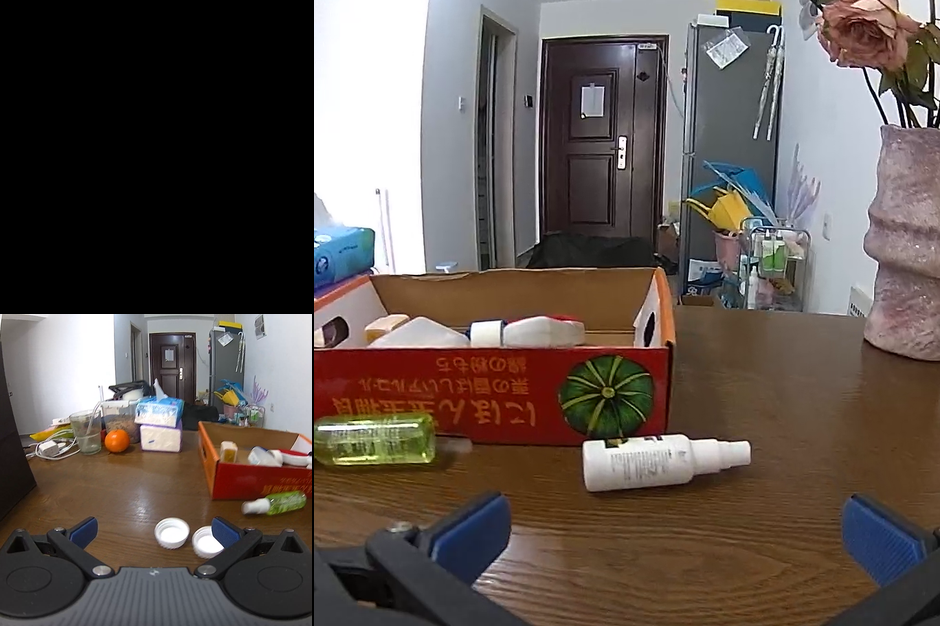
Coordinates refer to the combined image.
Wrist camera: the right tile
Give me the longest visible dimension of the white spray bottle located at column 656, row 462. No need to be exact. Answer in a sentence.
From one end to the other, the white spray bottle located at column 656, row 462 is roughly 10 centimetres.
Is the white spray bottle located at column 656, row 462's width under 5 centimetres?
yep
